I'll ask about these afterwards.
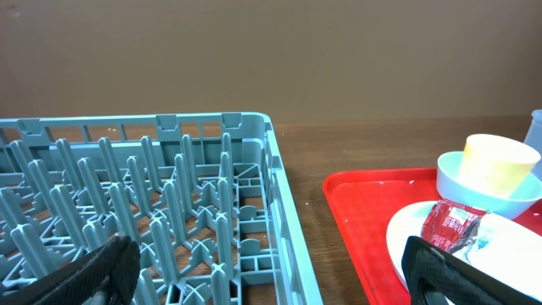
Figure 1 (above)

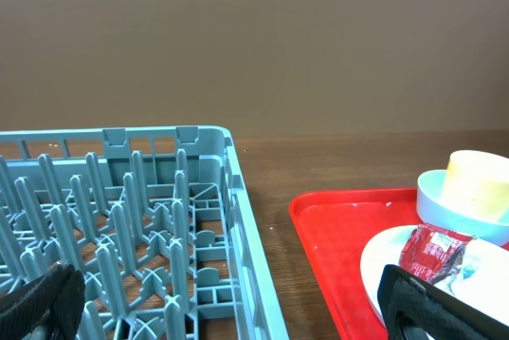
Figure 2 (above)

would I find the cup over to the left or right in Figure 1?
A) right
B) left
A)
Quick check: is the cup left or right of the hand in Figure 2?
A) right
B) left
A)
